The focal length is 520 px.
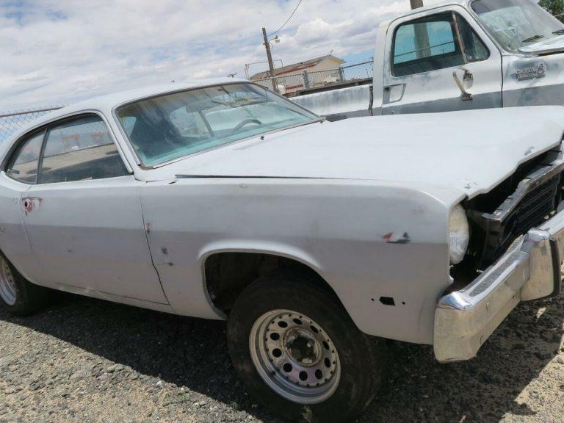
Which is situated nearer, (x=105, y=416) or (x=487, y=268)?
(x=487, y=268)

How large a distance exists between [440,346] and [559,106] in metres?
2.13

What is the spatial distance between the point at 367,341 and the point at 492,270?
0.56m

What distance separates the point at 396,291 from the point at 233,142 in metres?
1.50

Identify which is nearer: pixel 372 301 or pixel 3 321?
pixel 372 301

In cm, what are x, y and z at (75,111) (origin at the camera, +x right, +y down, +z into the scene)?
(-133, -65, 330)

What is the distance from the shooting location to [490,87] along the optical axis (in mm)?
4742

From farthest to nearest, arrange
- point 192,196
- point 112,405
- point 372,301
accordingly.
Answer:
point 112,405 → point 192,196 → point 372,301

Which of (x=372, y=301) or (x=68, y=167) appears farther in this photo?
(x=68, y=167)

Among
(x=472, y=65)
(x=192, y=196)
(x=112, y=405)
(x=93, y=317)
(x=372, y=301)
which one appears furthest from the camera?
(x=472, y=65)

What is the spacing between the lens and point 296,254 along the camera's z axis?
208 cm

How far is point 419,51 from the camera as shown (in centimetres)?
514

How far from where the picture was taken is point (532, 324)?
9.73 ft

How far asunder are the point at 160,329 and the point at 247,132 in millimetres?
1516

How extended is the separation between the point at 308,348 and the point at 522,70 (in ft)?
11.5

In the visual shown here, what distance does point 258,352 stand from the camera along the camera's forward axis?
249cm

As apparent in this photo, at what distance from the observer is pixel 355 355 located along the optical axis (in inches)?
84.4

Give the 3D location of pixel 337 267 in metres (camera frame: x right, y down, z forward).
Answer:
(0.21, 0.22, 2.01)

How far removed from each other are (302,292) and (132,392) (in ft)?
4.56

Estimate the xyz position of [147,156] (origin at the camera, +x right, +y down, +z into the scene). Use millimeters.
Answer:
(-741, -301, 2833)

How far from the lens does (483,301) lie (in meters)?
1.83

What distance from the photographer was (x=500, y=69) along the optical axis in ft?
15.4

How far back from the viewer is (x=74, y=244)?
304 cm
